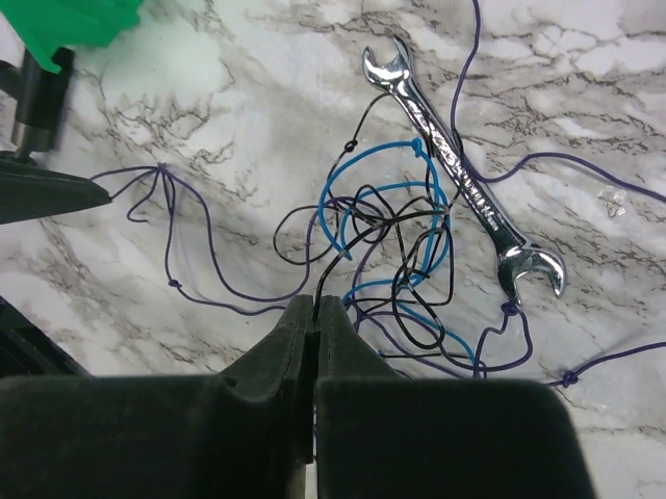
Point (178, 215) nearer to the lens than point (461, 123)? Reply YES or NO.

NO

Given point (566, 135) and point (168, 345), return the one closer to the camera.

point (566, 135)

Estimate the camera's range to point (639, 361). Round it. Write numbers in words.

eighteen centimetres

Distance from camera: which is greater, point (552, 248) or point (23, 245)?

point (23, 245)

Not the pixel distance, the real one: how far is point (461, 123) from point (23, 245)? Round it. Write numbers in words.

thirty-five centimetres

